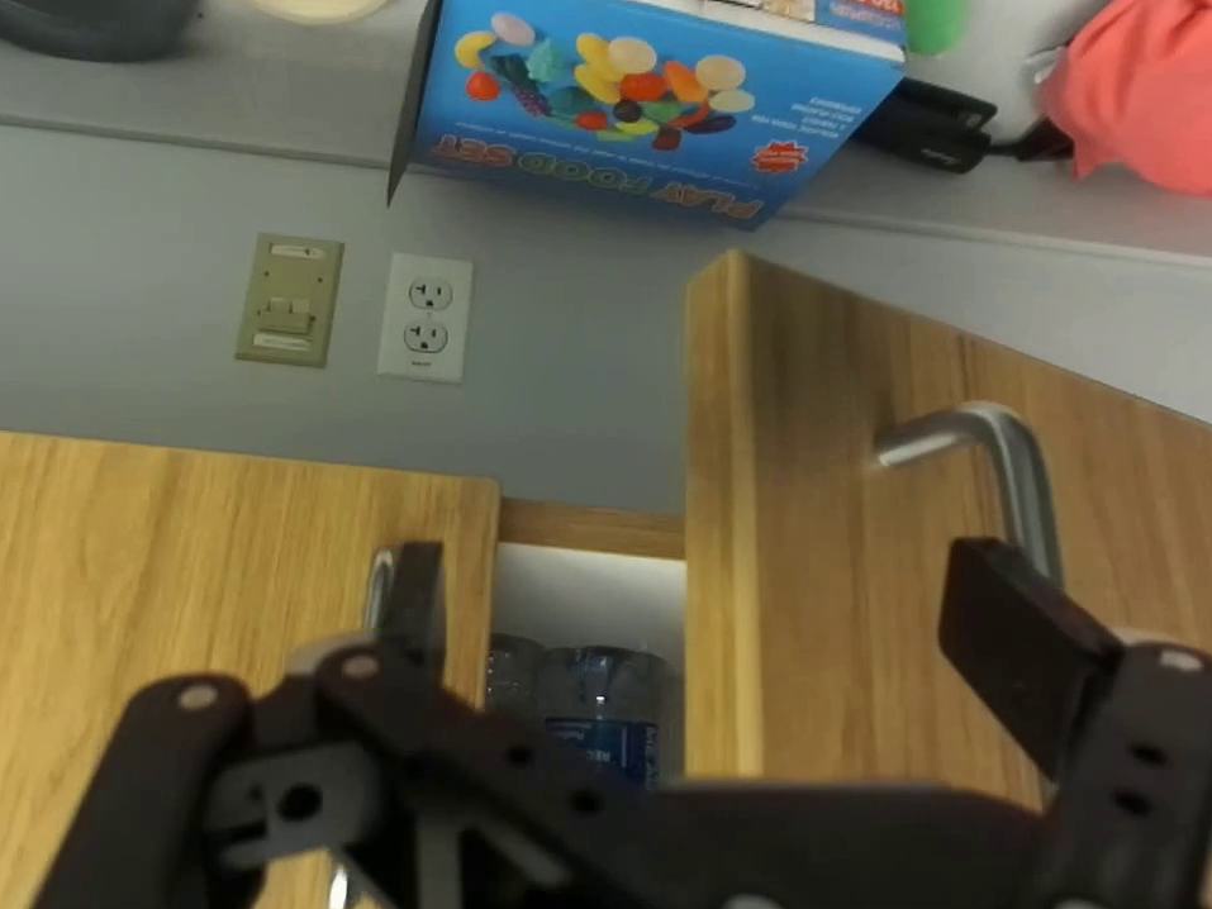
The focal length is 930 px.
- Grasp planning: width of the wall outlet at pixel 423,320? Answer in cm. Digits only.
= 6.7
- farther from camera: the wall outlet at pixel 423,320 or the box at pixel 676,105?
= wall outlet
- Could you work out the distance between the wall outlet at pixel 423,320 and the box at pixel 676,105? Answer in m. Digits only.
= 0.261
